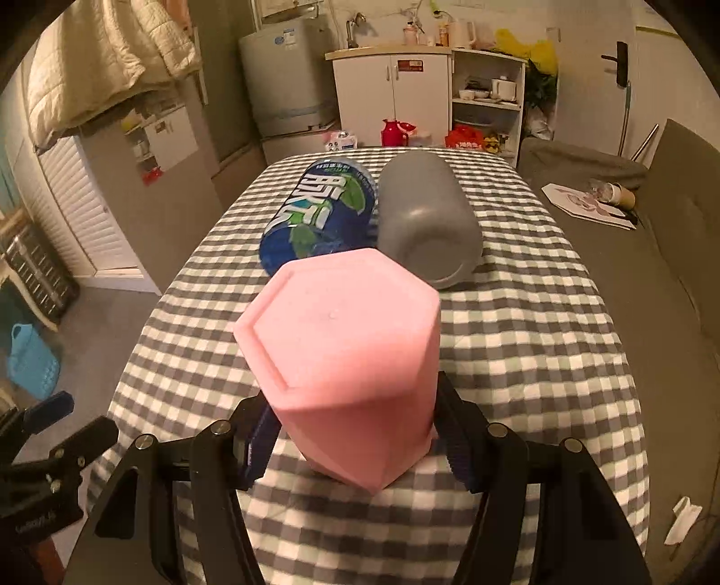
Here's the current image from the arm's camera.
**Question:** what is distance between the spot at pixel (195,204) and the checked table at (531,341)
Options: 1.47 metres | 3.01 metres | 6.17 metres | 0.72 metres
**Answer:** 1.47 metres

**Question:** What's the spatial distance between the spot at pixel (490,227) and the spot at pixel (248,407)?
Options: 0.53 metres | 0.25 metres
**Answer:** 0.25 metres

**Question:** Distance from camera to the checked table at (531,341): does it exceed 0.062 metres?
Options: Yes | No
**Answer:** Yes

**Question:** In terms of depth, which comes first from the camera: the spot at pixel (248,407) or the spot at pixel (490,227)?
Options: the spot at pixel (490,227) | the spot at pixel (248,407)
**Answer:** the spot at pixel (248,407)

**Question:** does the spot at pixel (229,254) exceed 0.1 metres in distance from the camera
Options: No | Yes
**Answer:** Yes

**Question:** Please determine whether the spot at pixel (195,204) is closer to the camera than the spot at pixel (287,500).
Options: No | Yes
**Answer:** No

